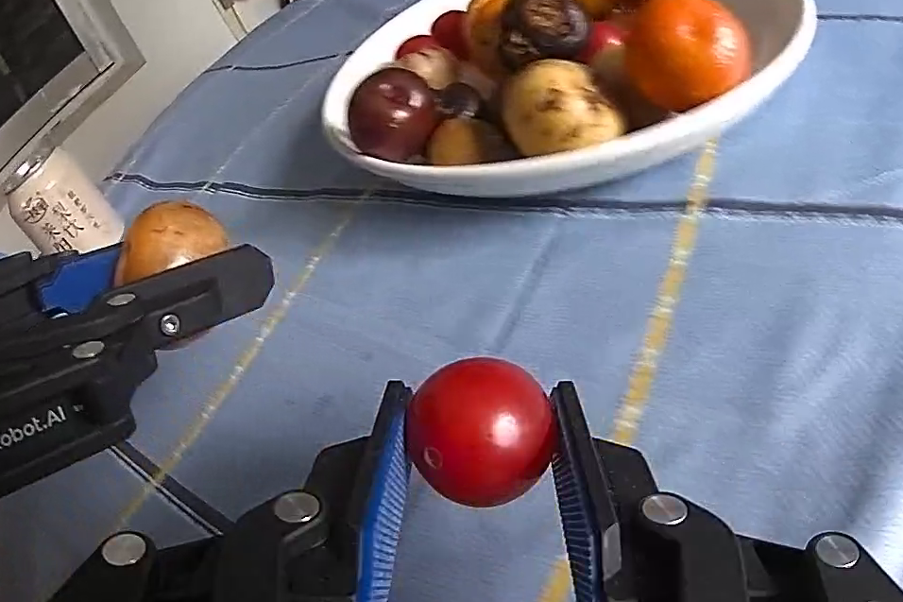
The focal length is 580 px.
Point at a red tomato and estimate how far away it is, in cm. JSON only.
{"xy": [481, 437], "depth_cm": 10.1}
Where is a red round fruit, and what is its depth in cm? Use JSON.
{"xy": [597, 32], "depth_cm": 25.3}
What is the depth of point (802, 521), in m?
0.118
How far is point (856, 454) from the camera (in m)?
0.123
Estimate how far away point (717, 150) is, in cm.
22.2
